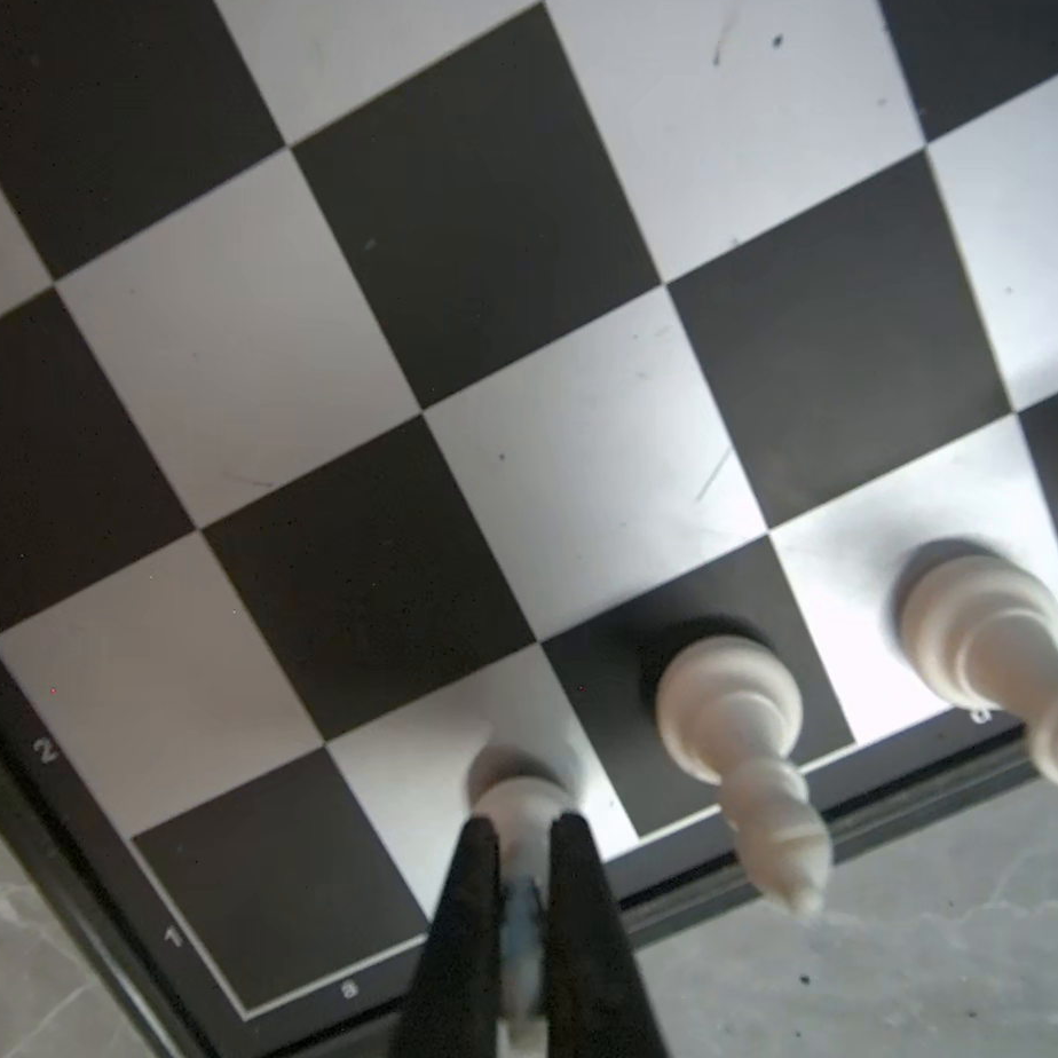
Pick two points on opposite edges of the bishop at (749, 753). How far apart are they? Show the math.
True span ≈ 3.4 cm
Edge pixels: (694, 642), (823, 900)
Apparent span = √((823 − 694)² + (900 − 642)²) = 288 px
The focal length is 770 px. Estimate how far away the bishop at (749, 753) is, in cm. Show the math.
Depth = focal length × true span / apparent span = 770 × 3.4 / 288 = 9.1 cm
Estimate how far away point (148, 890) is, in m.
0.12
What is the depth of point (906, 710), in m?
0.11
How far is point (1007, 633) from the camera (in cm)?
9.6
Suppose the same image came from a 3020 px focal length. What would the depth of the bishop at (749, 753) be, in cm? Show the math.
Depth = focal length × true span / apparent span = 3020 × 3.4 / 288 = 35.7 cm
